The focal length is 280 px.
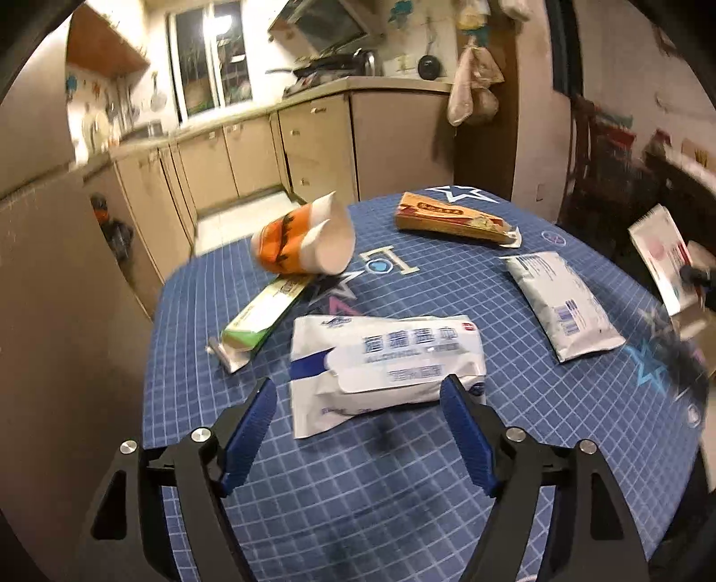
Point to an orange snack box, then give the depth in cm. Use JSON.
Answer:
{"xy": [452, 217], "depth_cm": 31.9}

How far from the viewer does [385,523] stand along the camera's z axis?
4.55 inches

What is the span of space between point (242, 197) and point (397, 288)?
2292 mm

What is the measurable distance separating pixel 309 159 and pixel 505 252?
1319 mm

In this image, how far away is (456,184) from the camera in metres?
1.154

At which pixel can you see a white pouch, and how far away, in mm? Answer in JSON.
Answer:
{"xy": [562, 305], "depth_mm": 196}

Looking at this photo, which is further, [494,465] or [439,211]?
[439,211]

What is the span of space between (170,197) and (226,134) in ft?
3.191

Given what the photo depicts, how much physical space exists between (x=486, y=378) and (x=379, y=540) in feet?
0.434

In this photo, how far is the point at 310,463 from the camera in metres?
0.147

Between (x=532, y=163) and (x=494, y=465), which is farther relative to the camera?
(x=532, y=163)

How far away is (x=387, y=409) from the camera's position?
0.172 m

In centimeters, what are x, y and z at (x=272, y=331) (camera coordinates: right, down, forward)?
(-7.4, 2.4, 23.2)

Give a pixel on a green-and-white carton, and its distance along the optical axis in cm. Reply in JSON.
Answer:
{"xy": [264, 318], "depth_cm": 21.8}

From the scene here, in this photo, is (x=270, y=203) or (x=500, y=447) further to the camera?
(x=270, y=203)

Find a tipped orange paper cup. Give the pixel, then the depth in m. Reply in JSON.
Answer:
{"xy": [304, 242], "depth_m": 0.226}

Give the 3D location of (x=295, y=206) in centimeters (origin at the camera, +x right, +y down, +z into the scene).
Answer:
(-45.3, -71.6, 189.2)

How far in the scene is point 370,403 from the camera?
0.157 meters

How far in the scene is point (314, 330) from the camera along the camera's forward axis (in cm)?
18.4

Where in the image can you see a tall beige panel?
(58,336)

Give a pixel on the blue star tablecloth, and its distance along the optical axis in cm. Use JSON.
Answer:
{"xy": [403, 484], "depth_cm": 13.3}

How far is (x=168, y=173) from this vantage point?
115.7 centimetres

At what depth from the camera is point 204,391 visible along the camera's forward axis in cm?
19.0
